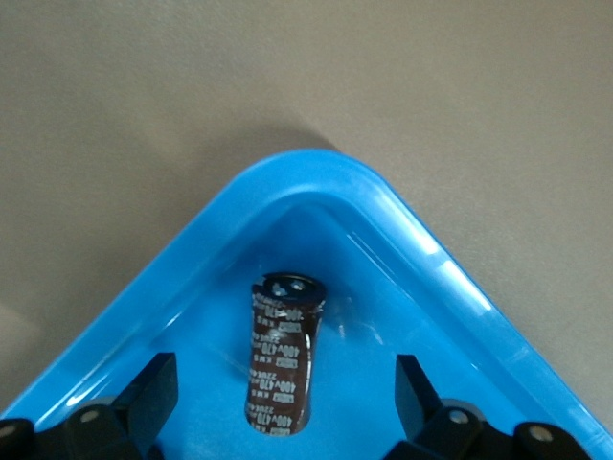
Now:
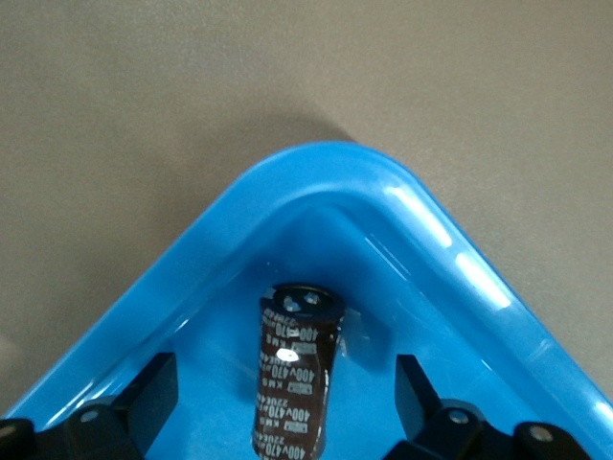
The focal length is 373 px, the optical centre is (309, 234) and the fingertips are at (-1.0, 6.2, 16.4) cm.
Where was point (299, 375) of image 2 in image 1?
[285, 351]
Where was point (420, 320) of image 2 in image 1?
[397, 307]
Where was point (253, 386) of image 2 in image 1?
[245, 365]
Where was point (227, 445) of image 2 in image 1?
[223, 420]
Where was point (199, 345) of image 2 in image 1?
[197, 328]
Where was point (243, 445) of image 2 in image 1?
[238, 420]
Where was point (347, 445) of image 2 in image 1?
[331, 418]
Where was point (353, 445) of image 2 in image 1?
[337, 419]
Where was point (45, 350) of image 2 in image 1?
[57, 334]
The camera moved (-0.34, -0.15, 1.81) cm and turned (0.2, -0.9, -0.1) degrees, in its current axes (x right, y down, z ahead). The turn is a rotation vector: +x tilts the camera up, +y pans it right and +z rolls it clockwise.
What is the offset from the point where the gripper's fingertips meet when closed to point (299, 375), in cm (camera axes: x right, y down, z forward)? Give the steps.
In image 1: (285, 351)
Lens distortion: small
With the camera's turn undone = (285, 351) rotated by (-0.2, 0.9, 0.1) degrees = (291, 352)
Shift in y = 352 − 375 = -23 px
Pixels from centre = 352 − 234 = 118 px
Depth = (focal length × move down − pixels from centre × move ahead) ÷ shift = (373 × (-0.15) − 118 × 1.81) ÷ (-23) = (-55.95 − 213.58) ÷ (-23) = -269.53 ÷ (-23) = 11.7 cm
Right of the camera = (x − centre x) × depth ÷ focal length = (299 − 309) × 11.7 ÷ 373 = -0.3 cm
Down from the camera = (y − centre y) × depth ÷ focal length = (375 − 234) × 11.7 ÷ 373 = 4.4 cm
From the fingertips = (right, down, depth) − fingertips = (-0.3, 4.4, 11.7) − (-1.0, 6.2, 16.4) = (0.7, -1.8, -4.7) cm
Between the fingers? no
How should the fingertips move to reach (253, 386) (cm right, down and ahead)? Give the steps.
In image 1: (245, 365)
Lens distortion: small
With the camera's turn undone = (245, 365) rotated by (-0.2, 0.9, 0.1) degrees = (251, 366)
Shift in y = 366 − 386 = -20 px
Pixels from centre = 366 − 234 = 132 px
Depth = (focal length × move down − pixels from centre × move ahead) ÷ shift = (373 × (-0.15) − 132 × 1.81) ÷ (-20) = (-55.95 − 238.92) ÷ (-20) = -294.87 ÷ (-20) = 14.7 cm
Right of the camera = (x − centre x) × depth ÷ focal length = (253 − 309) × 14.7 ÷ 373 = -2.2 cm
Down from the camera = (y − centre y) × depth ÷ focal length = (386 − 234) × 14.7 ÷ 373 = 6.0 cm
From the fingertips = (right, down, depth) − fingertips = (-2.2, 6.0, 14.7) − (-1.0, 6.2, 16.4) = (-1.2, -0.2, -1.7) cm
Between the fingers? yes
